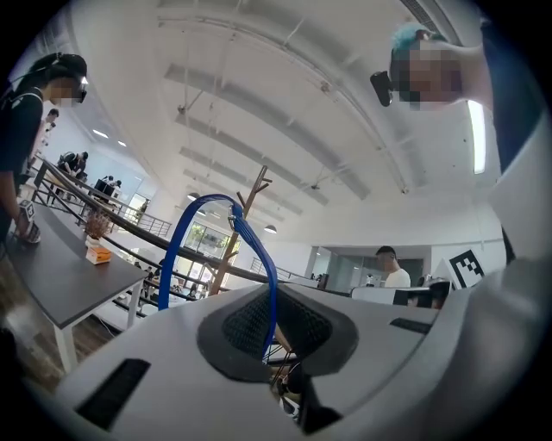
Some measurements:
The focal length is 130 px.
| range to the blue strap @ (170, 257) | 0.3ft. |
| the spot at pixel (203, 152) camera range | 13.2ft. |
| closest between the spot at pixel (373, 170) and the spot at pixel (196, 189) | The spot at pixel (373, 170). |
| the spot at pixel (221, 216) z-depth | 23.1ft. |
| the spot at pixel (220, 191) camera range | 18.8ft. |
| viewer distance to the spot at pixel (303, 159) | 10.6ft. |
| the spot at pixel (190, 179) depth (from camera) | 17.5ft. |
